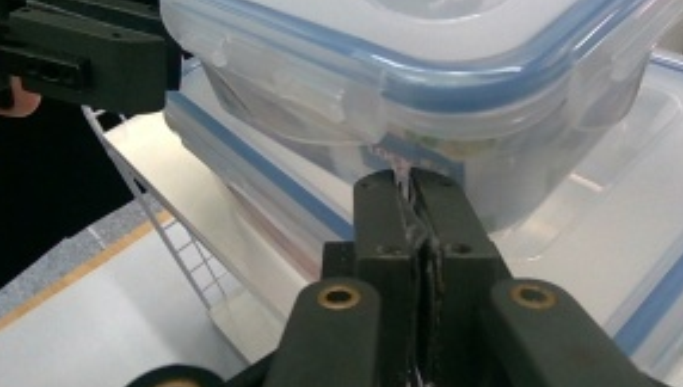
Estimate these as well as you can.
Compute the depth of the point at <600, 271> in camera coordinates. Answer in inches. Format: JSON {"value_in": 5.1}
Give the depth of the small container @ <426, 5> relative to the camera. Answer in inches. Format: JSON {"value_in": 4.5}
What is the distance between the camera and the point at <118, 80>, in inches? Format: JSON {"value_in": 5.7}
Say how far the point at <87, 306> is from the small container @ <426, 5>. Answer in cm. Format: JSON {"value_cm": 48.6}
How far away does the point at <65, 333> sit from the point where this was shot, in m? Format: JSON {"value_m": 0.480}
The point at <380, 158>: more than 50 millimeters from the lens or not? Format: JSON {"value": true}
